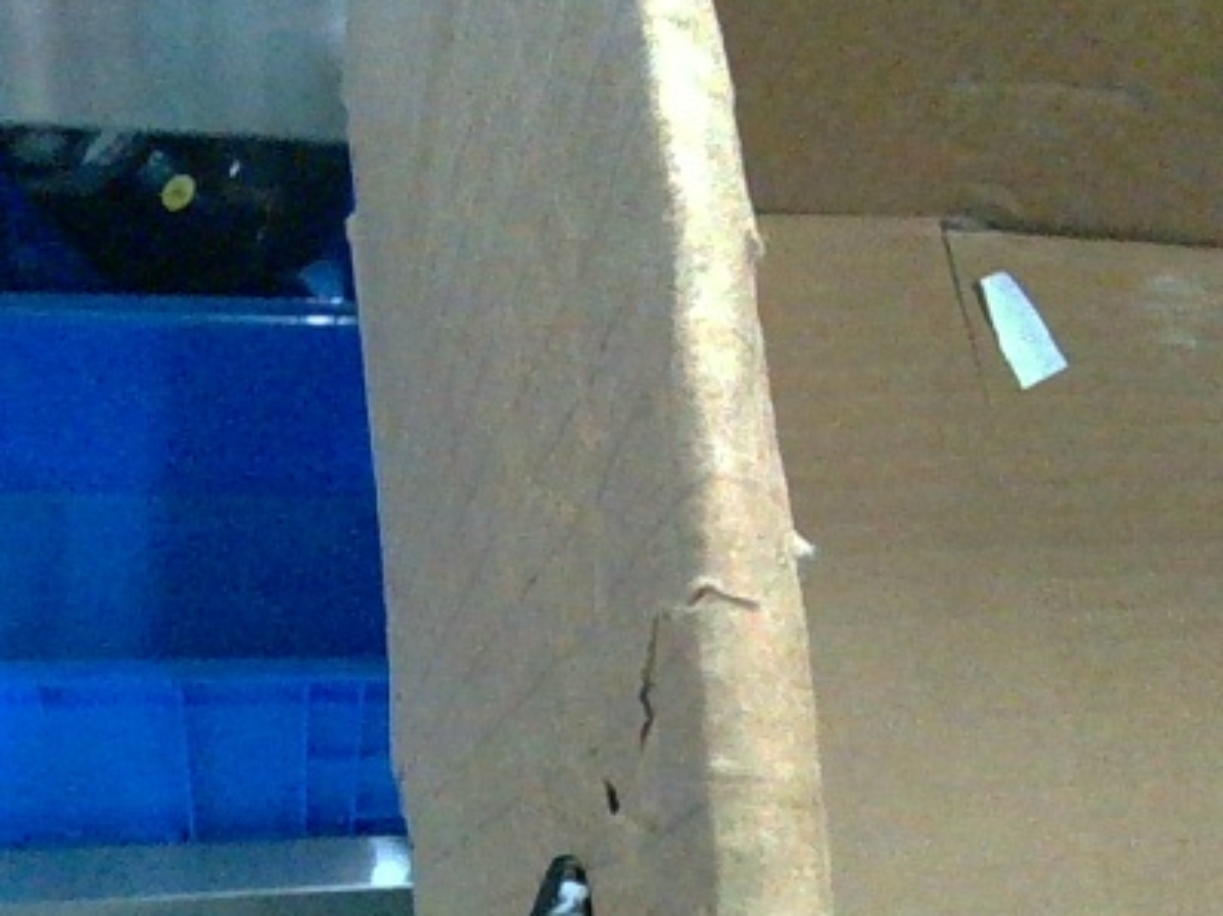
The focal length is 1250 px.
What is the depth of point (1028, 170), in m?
0.31
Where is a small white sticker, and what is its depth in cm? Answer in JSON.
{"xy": [1019, 326], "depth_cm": 32.3}
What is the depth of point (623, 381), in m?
0.08
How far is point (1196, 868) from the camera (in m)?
0.28
